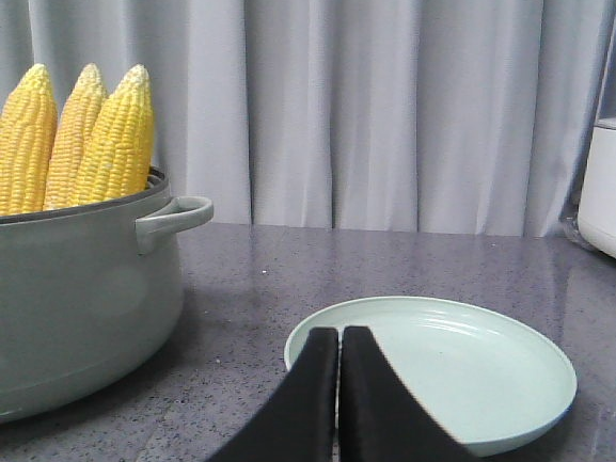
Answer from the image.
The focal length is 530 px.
(1) For alignment with the green plate at (480, 373), how much vertical motion in the tool frame does the gripper need (millimeters)? Roughly is fine. Leave out the unit. Use signs: + is down.
Solution: 165
(2) How far sideways must you move the gripper to be aligned with the cobs at (79, 139) (millimeters)? Roughly is fine. Leave out the unit. Use signs: + is right.
Solution: -210
(3) Work out how far left or right the green plate at (480, 373) is from the claw. Measure in millimeters. Roughly is fine. Leave out the unit. Use signs: + is right.
Solution: 103
(4) How far does the TCP still need to travel forward to reach the level of the cobs at (79, 139) (millimeters)? Roughly is fine. Leave out the unit.
Solution: 331
(5) How far to go forward till I'm level with the green plate at (480, 373) (millimeters)? Roughly is fine. Leave out the unit.
Solution: 223
